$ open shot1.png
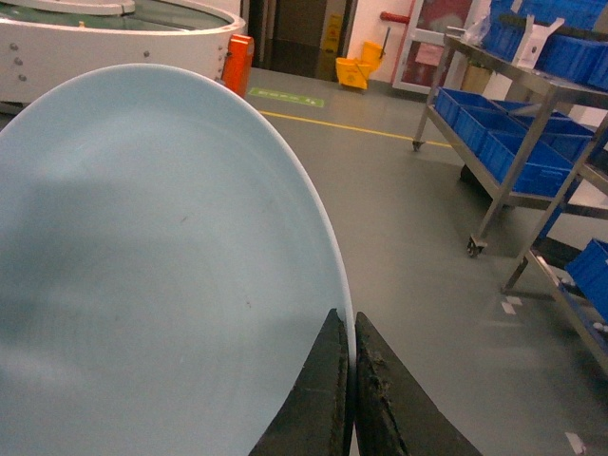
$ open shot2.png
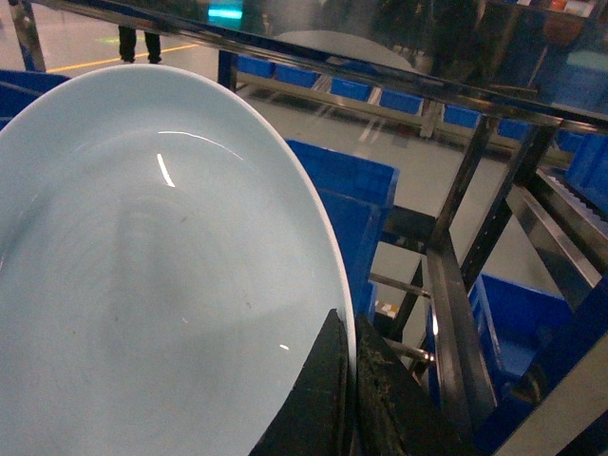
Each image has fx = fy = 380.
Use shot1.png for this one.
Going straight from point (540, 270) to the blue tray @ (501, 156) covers 67.0 cm.
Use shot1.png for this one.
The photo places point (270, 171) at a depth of 11.3 cm.
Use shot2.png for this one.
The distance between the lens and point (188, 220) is 12.9 cm.
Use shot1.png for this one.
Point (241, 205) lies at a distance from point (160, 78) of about 4.9 cm.
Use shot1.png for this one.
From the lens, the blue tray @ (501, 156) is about 195.7 cm away.
